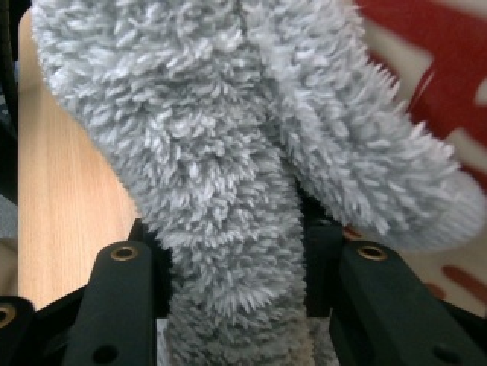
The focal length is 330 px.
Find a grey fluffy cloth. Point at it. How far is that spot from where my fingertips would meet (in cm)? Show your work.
Where the fingertips would meet: pixel (227, 202), depth ≈ 11.2 cm
Grey fluffy cloth: pixel (227, 95), depth ≈ 6.8 cm
Ahead = object depth − fingertip depth = 6.8 − 11.2 = -4.4 cm
Right of the fingertips ≈ -0.4 cm
Down from the fingertips ≈ -2.4 cm
Total distance = √(ahead² + right² + down²) = √((-4.4)² + (-0.4)² + (-2.4)²) = 5.0 cm
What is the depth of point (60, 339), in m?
0.064
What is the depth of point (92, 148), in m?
0.236
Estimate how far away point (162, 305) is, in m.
0.081
